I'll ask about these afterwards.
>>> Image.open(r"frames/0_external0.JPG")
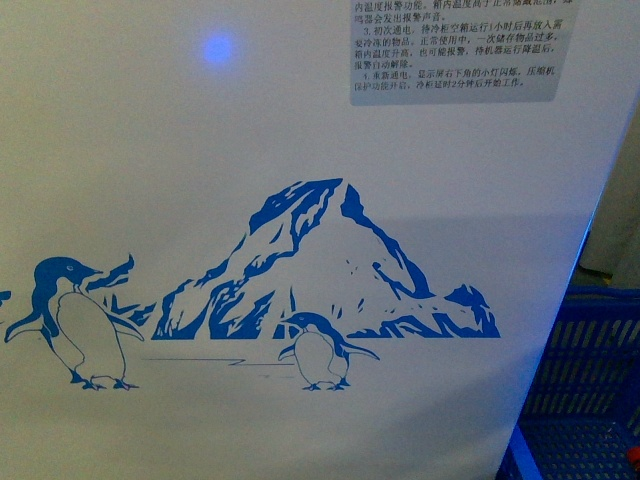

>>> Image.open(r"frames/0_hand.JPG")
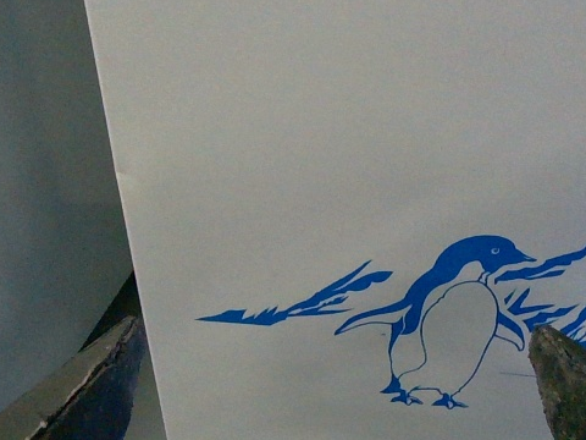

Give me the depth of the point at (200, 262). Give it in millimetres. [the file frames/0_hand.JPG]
270
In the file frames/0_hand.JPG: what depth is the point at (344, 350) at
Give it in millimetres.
290
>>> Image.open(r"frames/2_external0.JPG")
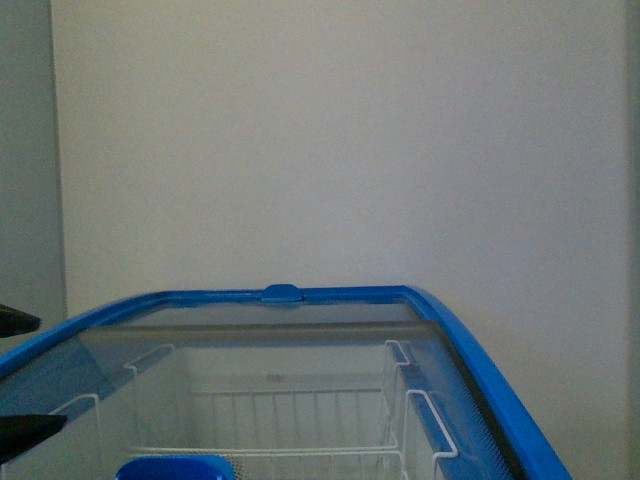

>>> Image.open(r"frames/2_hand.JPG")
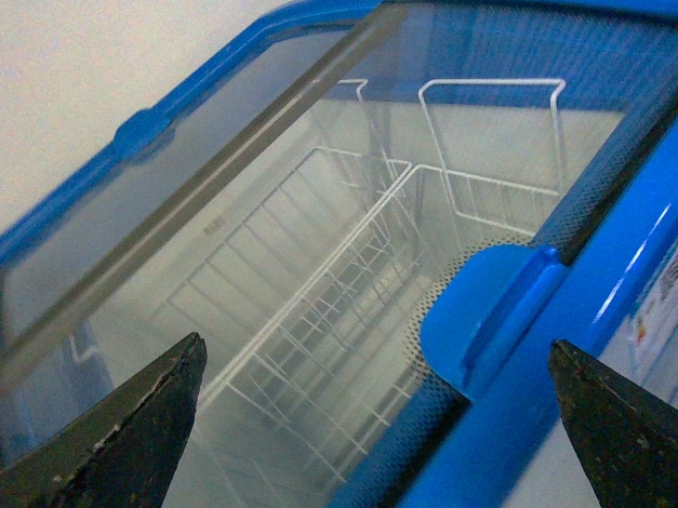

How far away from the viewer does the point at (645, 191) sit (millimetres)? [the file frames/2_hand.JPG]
211
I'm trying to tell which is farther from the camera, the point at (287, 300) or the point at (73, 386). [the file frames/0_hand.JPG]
point at (287, 300)
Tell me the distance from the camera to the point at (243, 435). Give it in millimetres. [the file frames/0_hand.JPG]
342
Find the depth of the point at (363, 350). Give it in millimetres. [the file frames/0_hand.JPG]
288
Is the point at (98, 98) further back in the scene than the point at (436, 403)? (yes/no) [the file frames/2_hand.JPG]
yes
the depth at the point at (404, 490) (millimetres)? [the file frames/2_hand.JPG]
174
